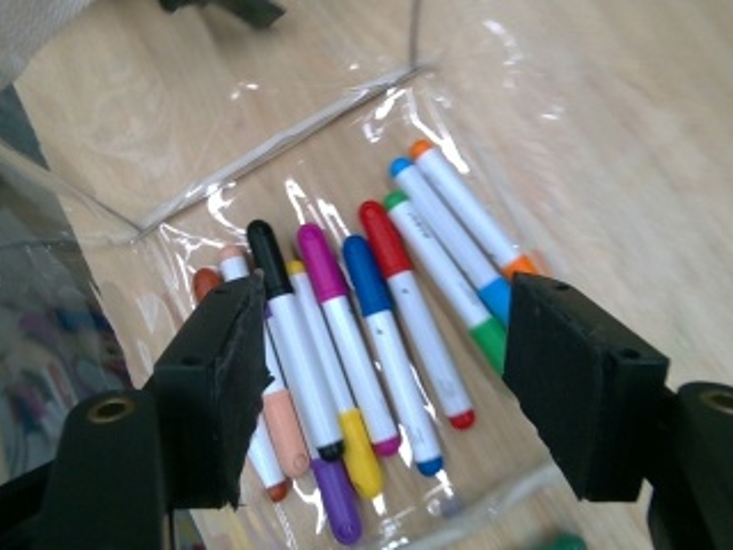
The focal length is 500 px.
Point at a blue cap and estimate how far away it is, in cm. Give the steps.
Position in the image: (358, 253)
Edges: (352, 236), (378, 309)
Size in the image = sqrt((378 - 352)^2 + (309 - 236)^2) = 77 px
Physical size: about 4.4 cm
Distance = focal length * physical size / size in the image = 500 * 4.4 / 77 = 28.6 cm
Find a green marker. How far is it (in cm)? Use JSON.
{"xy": [486, 328], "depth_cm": 26.6}
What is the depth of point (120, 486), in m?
0.054
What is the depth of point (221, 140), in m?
0.312
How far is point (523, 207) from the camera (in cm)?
29.0
